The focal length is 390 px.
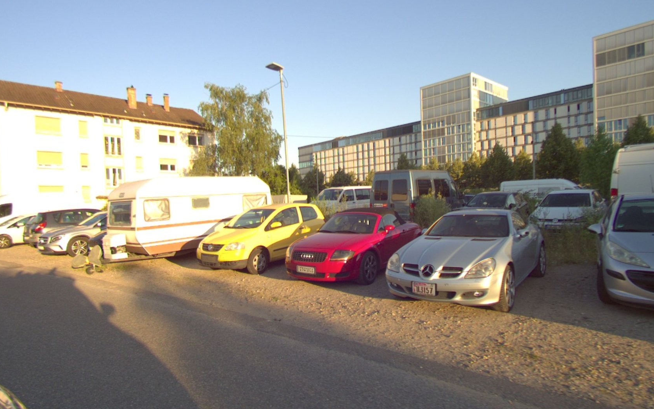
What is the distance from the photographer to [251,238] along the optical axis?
868cm

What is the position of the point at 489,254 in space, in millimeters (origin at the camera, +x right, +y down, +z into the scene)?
(2189, 653, 5259)

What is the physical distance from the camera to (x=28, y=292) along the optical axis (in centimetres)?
763

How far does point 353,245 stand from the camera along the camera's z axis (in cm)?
709

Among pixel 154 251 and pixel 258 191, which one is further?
pixel 258 191

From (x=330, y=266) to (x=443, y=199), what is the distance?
8464mm

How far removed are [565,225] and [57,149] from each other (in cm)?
3652

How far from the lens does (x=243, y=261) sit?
8.48 meters

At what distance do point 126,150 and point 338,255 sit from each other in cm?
3509

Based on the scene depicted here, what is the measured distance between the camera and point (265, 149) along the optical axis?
1229 inches

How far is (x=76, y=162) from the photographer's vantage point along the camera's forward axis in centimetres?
3332

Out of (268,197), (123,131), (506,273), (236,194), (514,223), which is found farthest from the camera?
(123,131)

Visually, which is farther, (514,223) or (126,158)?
(126,158)

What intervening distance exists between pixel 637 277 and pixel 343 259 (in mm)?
4045

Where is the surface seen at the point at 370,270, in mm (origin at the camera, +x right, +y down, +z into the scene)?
(807, 1199, 7258)

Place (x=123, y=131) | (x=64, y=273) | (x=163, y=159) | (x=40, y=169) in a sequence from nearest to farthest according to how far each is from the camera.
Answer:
(x=64, y=273) → (x=40, y=169) → (x=123, y=131) → (x=163, y=159)

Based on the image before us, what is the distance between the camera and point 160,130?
127 feet

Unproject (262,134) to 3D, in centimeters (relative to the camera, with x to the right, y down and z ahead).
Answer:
(-499, -519, 2995)

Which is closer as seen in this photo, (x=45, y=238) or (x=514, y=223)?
(x=514, y=223)

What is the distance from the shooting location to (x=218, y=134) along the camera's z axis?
34.2 metres

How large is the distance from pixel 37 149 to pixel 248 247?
32.0 m

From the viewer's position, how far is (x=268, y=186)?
1315cm

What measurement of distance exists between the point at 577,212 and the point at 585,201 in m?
0.70
